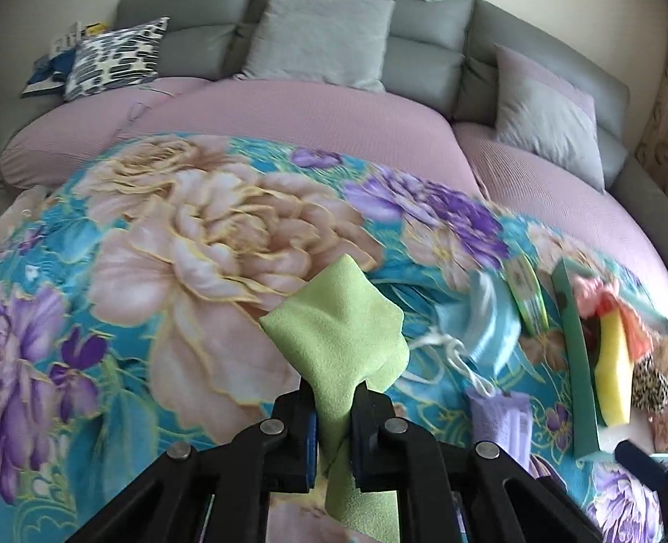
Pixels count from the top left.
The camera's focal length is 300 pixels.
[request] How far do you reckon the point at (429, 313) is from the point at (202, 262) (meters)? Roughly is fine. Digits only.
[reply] 0.19
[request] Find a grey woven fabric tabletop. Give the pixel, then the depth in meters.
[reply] Not in frame.
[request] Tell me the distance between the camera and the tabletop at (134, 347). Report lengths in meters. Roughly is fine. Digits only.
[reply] 0.17
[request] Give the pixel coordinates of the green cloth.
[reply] (337, 341)
